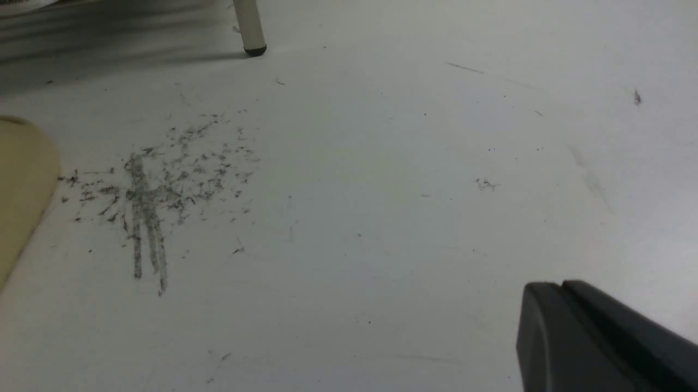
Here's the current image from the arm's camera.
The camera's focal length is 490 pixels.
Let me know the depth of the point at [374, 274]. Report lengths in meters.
Somewhere near 0.282 m.
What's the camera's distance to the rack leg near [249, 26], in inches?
Around 18.6 in.
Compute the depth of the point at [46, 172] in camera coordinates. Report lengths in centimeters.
35.5 cm or so.
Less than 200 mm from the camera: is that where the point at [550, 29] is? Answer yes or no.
No.
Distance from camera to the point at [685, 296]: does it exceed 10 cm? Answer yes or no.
Yes.
